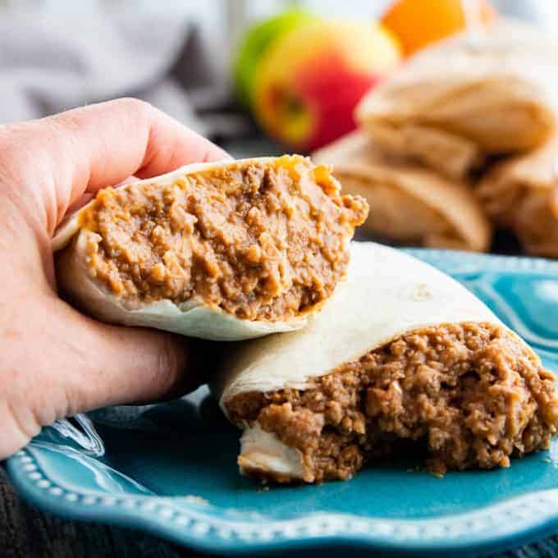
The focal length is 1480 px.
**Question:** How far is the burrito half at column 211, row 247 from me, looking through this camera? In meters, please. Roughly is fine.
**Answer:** Somewhere near 0.36 m.

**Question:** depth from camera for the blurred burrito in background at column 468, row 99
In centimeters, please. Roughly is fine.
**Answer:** Depth: 62 cm.

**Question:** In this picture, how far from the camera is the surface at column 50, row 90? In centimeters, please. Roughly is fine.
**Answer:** Close to 74 cm.

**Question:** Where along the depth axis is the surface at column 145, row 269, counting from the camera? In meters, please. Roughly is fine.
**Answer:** The camera is 0.35 m from the surface at column 145, row 269.

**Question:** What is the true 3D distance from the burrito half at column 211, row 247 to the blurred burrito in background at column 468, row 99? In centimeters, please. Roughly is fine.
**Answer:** roughly 29 cm

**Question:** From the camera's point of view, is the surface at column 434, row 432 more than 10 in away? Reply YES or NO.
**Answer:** YES

